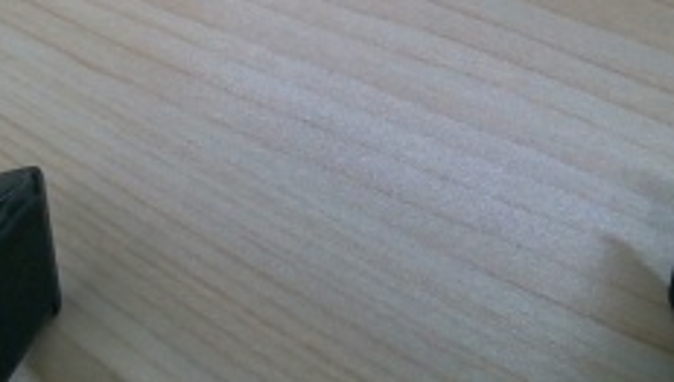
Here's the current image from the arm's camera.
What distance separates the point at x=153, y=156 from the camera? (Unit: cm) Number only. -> 10.7
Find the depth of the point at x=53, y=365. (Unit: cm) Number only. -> 9.4
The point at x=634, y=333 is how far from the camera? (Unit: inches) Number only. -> 3.9
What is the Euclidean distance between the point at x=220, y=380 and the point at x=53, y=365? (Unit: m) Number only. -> 0.025
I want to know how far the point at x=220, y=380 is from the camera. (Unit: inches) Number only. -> 3.7
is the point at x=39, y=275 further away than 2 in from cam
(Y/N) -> Y.
